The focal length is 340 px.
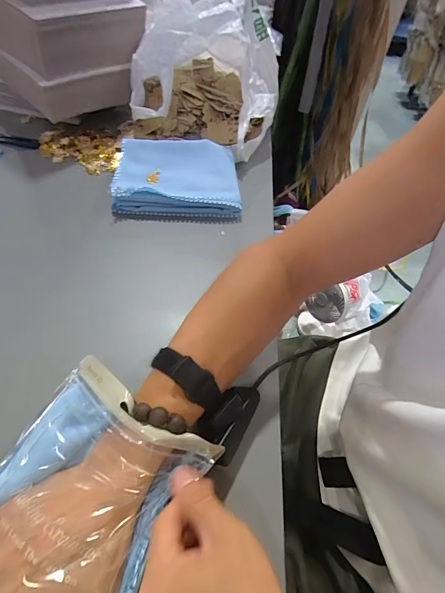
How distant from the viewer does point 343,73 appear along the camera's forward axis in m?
1.11

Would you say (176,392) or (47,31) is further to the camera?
(47,31)

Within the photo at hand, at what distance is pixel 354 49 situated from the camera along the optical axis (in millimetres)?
1071

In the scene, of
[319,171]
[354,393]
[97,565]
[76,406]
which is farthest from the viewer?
[319,171]

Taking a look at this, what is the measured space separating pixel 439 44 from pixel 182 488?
2.83 metres

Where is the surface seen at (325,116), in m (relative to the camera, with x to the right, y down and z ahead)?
(0.350, -0.610, 1.162)

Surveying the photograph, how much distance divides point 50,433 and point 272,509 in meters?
0.20

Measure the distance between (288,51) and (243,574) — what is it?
1.30 metres

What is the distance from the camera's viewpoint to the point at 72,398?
0.30m

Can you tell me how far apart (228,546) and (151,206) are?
430mm

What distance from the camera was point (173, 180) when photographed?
1.794 ft

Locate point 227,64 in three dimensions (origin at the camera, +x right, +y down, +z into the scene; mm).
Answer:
(11, -492, 728)

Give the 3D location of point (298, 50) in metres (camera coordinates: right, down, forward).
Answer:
(0.237, -0.769, 1.072)

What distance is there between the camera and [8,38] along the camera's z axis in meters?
0.53

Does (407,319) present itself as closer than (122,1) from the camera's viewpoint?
Yes

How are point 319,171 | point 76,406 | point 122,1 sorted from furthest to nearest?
point 319,171
point 122,1
point 76,406

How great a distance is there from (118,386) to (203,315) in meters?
0.09

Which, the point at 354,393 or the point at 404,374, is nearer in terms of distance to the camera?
the point at 404,374

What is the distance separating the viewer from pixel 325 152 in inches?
49.91

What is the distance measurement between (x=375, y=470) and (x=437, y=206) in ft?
0.79

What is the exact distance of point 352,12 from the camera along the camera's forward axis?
1004mm

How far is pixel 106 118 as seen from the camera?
66.2 cm

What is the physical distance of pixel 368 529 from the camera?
36.3cm
